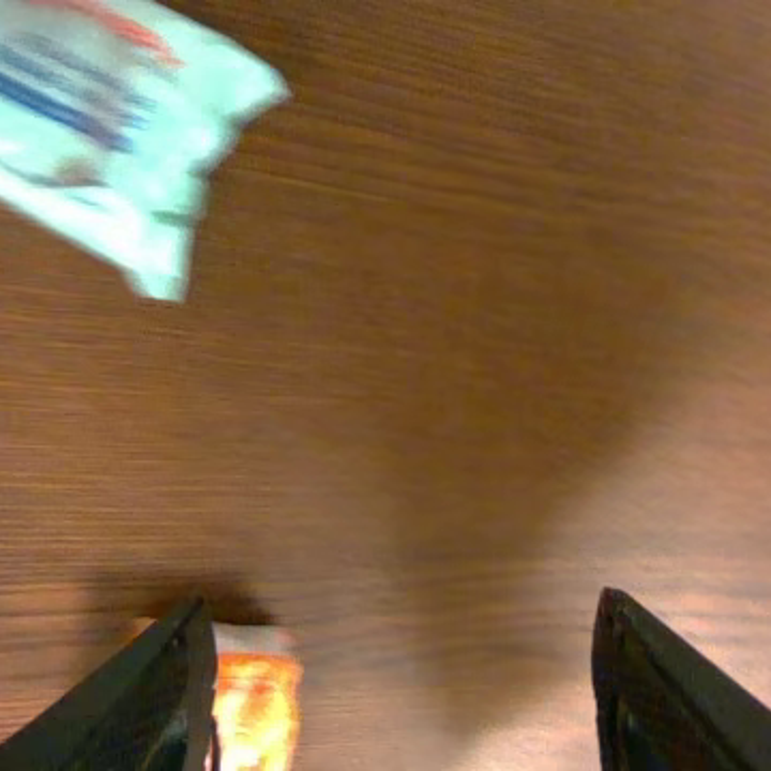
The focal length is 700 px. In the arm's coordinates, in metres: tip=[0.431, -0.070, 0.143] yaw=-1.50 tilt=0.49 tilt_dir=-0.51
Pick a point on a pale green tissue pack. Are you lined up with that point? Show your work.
Pale green tissue pack: at (76, 103)
Spot straight below the gripper: (282, 460)
Error right in the image ≈ -0.058 m
Error up in the image ≈ 0.101 m
Image right, in the arm's axes = (cos(yaw), sin(yaw)) = (cos(-1.50), sin(-1.50)) = (0.071, -0.997)
Image up, in the arm's axes = (-sin(yaw), cos(yaw)) = (0.997, 0.071)
Move = error right × image right + error up × image up = -0.058 × (0.071, -0.997) + 0.101 × (0.997, 0.071) = (0.097, 0.065) m
Target = tip + move = (0.431, -0.070) + (0.097, 0.065) = (0.528, -0.005) m
Distance to move = √(0.097² + 0.065²) = 0.117 m
Lined up (within 0.02 m)? 0.117 ≥ 0.02, so no
